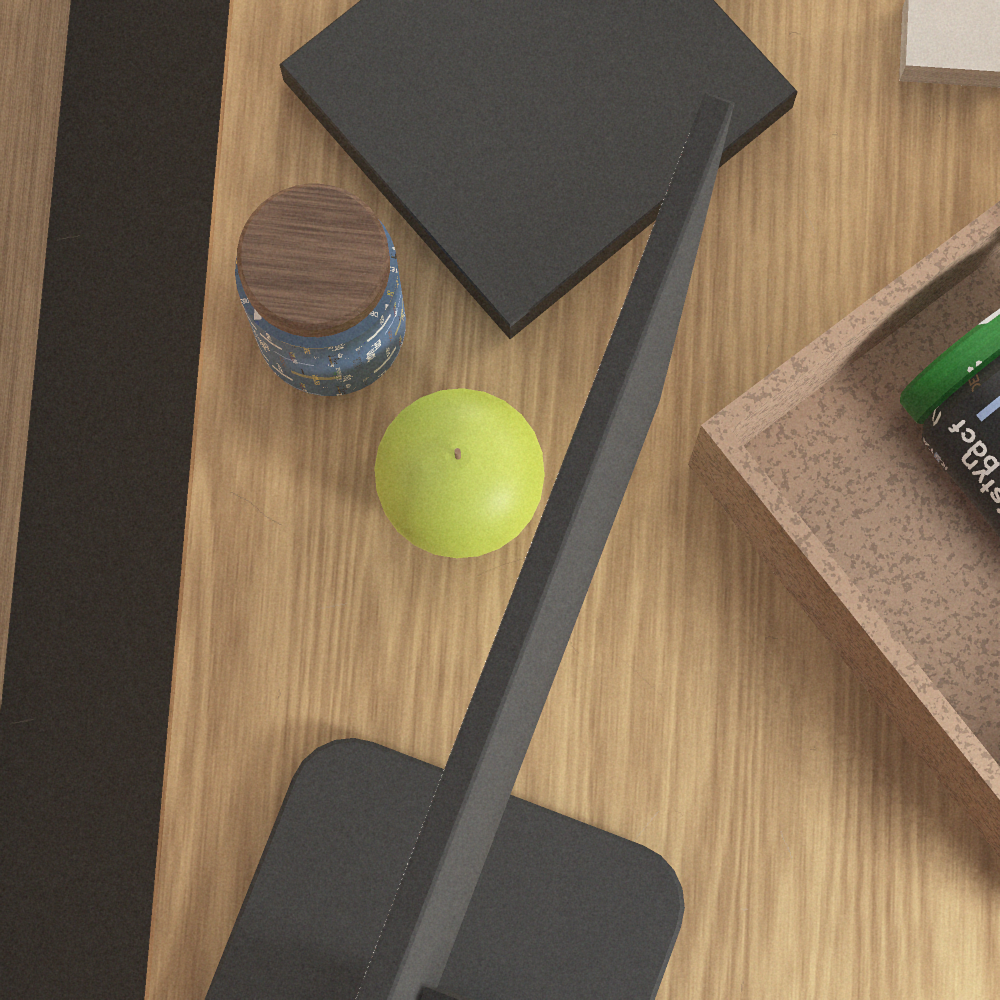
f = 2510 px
estimated depth of the jar near column 321, row 289	97.1 cm.
depth to the spot at pixel column 615, row 851	102.3 cm.
sensor-to-box near column 529, row 124 distance	107.2 cm.
line length the box near column 529, row 124 to the jar near column 321, row 289	15.2 cm.
the spot at pixel column 619, row 739 camera distance	104.2 cm.
the spot at pixel column 304, row 825 depth from viewpoint	102.6 cm.
